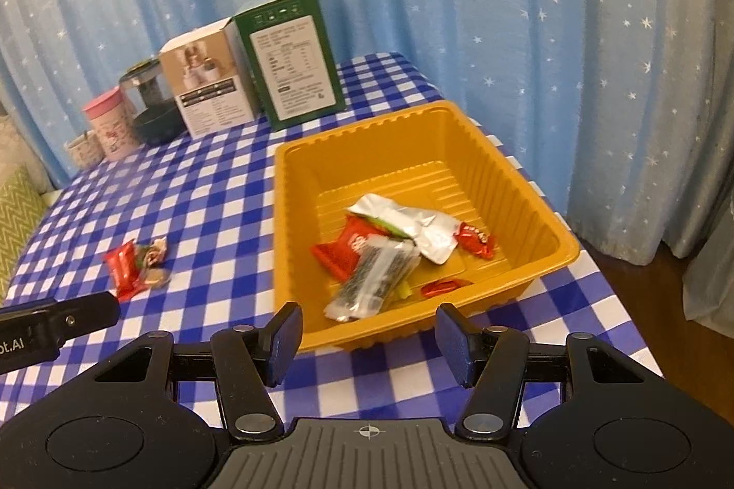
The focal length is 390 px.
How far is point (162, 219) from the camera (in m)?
0.497
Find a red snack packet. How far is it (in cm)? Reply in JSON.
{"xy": [472, 239], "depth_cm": 34.0}
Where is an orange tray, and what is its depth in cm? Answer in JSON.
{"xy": [426, 157], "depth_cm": 46.2}
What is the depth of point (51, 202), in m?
1.107
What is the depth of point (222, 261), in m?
0.412
